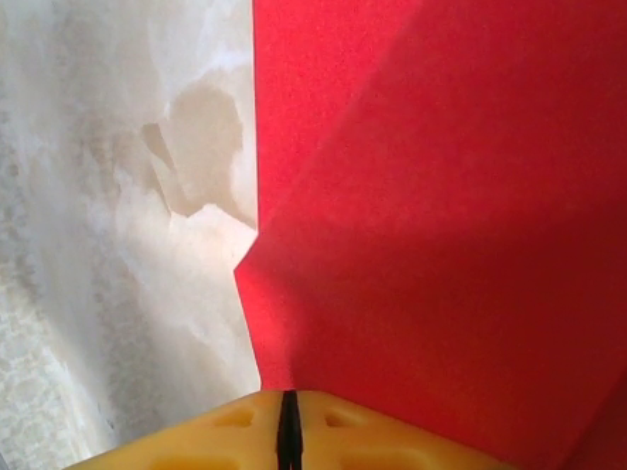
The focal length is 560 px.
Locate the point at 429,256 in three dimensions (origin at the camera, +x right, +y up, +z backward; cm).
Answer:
(1.4, -0.3, -7.0)

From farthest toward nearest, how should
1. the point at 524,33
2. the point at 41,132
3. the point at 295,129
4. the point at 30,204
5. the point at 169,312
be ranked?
the point at 30,204
the point at 41,132
the point at 169,312
the point at 295,129
the point at 524,33

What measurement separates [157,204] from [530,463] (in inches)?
3.68

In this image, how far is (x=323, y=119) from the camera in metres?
0.08

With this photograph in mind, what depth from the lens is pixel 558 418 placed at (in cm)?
6.4

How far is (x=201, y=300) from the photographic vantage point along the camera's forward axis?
0.12m

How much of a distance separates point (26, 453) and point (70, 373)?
0.596 feet

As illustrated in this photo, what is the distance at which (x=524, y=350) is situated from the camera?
0.212 feet

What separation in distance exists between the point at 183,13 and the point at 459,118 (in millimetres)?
64

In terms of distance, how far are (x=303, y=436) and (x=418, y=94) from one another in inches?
1.82

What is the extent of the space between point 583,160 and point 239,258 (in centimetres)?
6.7

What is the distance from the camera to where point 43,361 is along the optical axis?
261mm

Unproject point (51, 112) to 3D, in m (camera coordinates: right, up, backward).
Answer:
(-0.083, 0.039, -0.171)

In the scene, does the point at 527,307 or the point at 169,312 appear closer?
the point at 527,307

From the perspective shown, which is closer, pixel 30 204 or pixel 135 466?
pixel 135 466

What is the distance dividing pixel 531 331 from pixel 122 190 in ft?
0.36

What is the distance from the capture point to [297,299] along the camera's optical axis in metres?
0.09

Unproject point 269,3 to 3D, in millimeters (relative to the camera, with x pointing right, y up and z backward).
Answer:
(-6, 34, -80)

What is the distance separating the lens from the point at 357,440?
73mm

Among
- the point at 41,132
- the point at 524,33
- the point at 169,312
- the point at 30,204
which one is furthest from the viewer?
the point at 30,204

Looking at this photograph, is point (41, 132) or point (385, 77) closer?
point (385, 77)

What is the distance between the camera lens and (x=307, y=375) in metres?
0.09

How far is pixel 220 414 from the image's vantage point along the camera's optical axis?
0.08 metres
